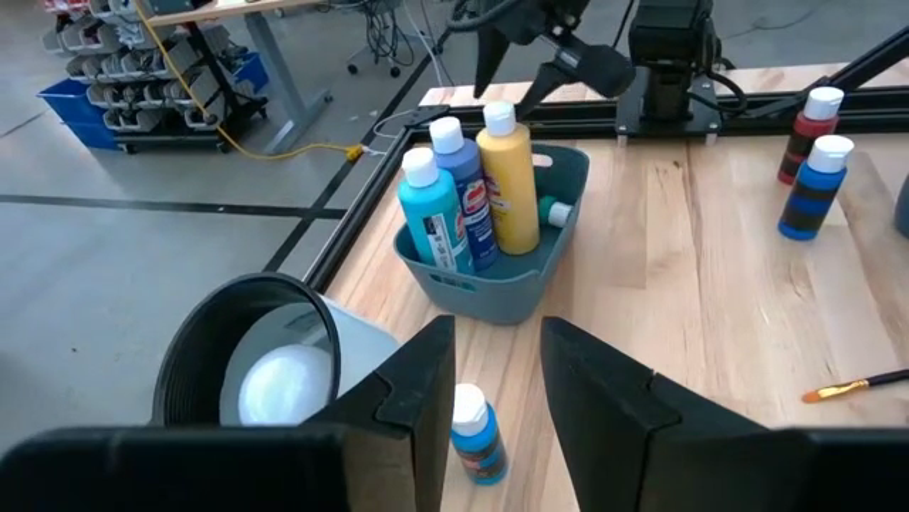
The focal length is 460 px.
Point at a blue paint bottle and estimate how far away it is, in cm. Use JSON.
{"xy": [821, 171], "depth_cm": 39.8}
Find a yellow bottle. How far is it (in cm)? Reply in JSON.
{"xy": [503, 140], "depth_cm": 41.3}
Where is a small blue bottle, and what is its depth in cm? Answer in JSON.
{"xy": [475, 427], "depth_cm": 28.8}
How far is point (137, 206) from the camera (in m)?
2.518
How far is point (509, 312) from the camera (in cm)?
42.1
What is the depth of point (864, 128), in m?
0.536
